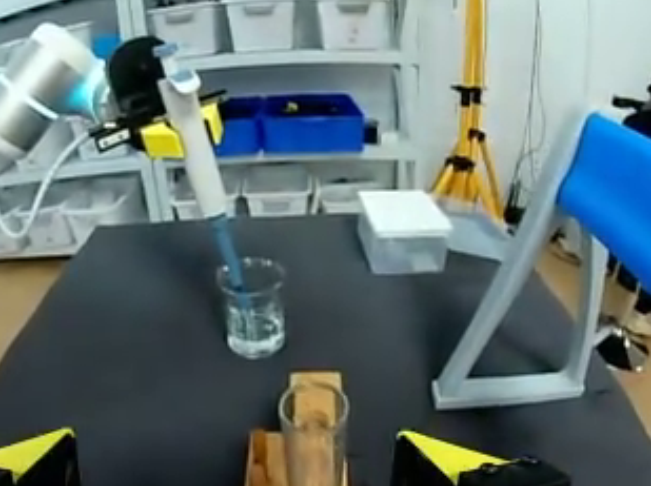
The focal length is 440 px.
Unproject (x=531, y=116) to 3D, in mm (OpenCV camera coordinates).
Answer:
(1210, -730, 2300)

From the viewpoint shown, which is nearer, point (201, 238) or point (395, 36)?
point (201, 238)

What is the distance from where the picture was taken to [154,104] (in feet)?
1.256

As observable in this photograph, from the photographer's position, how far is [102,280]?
1.812 ft

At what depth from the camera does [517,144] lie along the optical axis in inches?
93.51

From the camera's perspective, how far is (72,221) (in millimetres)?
1846

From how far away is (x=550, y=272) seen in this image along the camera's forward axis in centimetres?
208.3

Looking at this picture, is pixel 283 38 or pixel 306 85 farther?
pixel 306 85

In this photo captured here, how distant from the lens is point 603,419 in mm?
351

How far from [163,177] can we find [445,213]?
151.3cm

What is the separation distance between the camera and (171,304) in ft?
1.668

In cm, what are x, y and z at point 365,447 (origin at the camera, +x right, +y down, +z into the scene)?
(3.8, 16.6, 33.9)

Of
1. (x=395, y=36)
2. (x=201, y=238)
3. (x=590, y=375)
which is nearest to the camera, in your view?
(x=590, y=375)

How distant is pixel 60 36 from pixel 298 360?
0.464m

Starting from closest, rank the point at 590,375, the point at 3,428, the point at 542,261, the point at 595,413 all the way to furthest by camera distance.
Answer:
the point at 3,428 → the point at 595,413 → the point at 590,375 → the point at 542,261

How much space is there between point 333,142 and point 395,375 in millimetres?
1475

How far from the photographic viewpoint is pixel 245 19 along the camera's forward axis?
1.586m

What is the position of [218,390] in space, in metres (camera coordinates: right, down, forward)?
(-0.098, 0.138, 0.391)

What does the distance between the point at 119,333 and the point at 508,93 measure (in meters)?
2.381

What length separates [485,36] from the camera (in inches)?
82.33

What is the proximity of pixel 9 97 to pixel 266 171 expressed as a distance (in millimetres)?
1806

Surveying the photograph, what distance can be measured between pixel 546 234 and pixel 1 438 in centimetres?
49.6

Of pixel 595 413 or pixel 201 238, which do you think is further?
pixel 201 238
